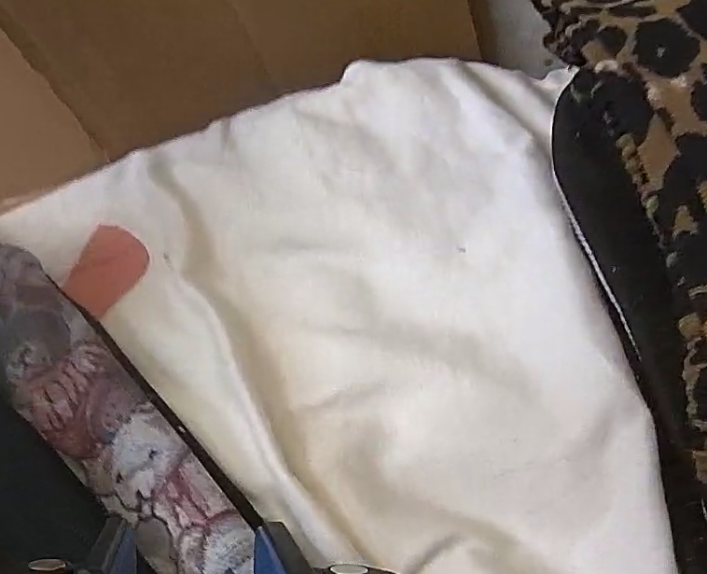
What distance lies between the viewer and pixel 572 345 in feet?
0.65

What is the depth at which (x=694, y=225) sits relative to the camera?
15.1 centimetres

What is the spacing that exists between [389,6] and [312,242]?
13.1 centimetres

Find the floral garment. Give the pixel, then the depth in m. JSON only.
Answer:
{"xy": [106, 430], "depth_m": 0.223}

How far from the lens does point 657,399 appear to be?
0.17 meters

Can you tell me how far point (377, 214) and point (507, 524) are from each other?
0.417 feet

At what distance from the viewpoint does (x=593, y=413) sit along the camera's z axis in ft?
0.60

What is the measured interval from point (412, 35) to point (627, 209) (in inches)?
6.53

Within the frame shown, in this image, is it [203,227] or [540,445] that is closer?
[540,445]

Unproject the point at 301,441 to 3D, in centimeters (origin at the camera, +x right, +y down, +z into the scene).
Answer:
(-1.6, 4.8, 21.0)

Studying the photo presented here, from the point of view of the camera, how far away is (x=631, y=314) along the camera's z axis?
7.53 inches

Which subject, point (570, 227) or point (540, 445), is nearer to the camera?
point (540, 445)

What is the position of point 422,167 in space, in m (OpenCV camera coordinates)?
(0.028, -0.046, 0.267)

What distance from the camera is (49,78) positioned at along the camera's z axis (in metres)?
0.35

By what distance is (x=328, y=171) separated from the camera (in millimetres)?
281

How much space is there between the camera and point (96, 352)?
0.25 metres

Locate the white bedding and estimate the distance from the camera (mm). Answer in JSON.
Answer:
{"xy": [395, 318], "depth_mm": 232}

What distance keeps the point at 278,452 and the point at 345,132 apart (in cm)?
14.6

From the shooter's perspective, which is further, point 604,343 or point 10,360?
point 10,360
